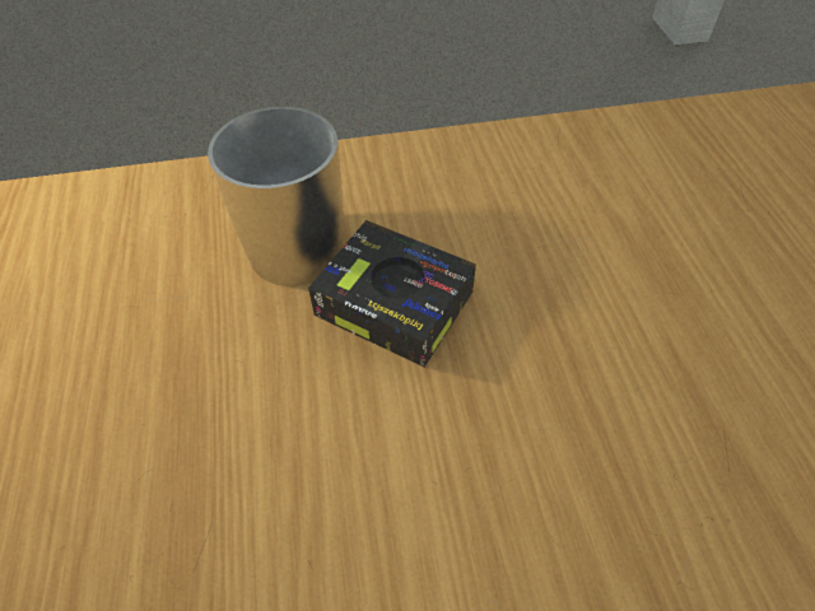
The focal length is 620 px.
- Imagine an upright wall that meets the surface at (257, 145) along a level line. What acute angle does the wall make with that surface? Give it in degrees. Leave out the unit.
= 1
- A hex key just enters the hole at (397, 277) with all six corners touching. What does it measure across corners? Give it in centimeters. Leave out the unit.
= 3.9
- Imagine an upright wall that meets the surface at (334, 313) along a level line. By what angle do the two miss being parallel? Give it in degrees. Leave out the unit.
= 0
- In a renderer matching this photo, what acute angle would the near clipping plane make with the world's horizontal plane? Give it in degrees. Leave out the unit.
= 38
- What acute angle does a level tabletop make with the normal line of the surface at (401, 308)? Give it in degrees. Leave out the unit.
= 90
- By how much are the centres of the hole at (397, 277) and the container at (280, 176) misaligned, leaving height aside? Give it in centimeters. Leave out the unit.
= 10.2
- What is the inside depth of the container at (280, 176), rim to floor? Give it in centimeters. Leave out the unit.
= 10.2
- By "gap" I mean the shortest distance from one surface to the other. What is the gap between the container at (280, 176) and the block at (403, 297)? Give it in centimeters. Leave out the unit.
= 0.9
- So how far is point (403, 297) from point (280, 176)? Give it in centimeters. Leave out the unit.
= 14.7
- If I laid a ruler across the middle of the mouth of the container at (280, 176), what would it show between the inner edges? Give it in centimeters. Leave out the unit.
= 8.2
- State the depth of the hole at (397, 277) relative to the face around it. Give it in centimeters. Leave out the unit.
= 0.8
